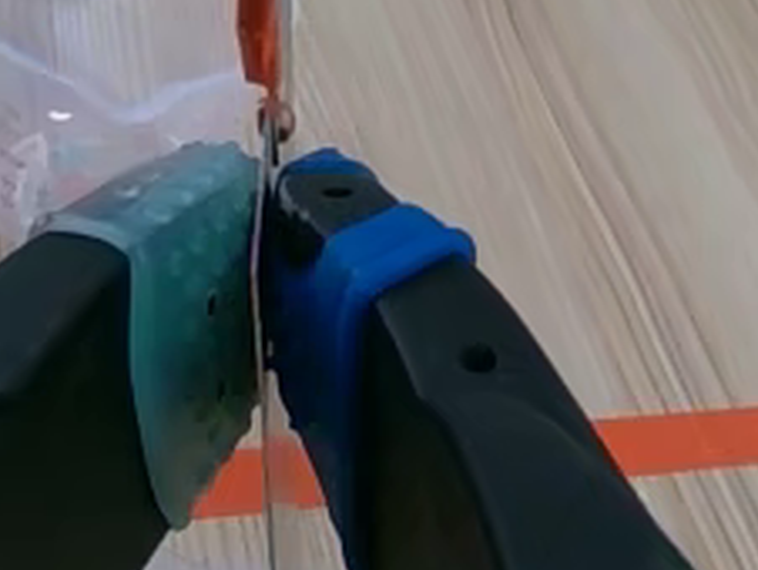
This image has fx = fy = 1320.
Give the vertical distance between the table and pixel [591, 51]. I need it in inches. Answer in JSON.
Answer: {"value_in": 0.0}
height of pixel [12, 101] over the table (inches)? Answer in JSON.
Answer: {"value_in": 2.8}
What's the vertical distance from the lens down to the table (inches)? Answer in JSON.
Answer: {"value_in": 12.3}
